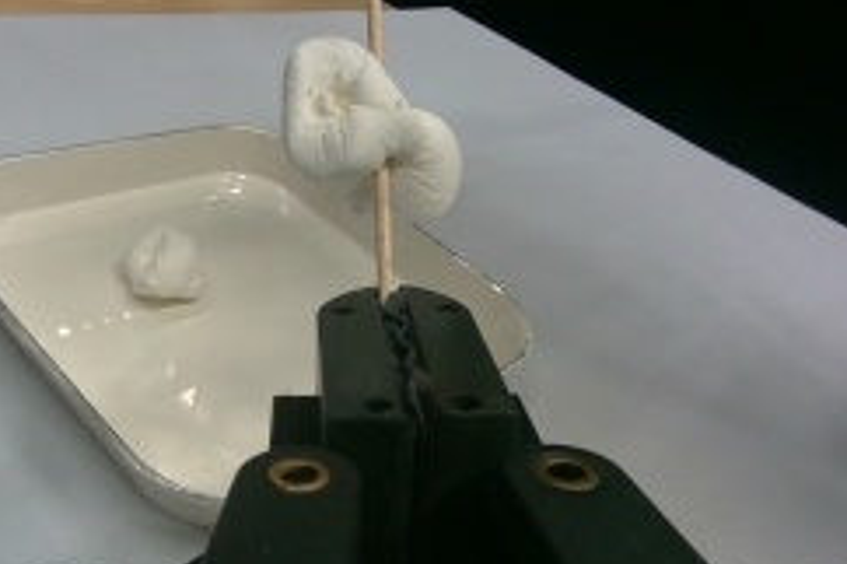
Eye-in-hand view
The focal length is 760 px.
the marshmallow at (159, 267) est. width (metres)	0.02
camera range to the marshmallow at (159, 267) (metres)	0.23
straight-line distance the marshmallow at (159, 267) to the shallow white tray at (169, 373) (metres)	0.04
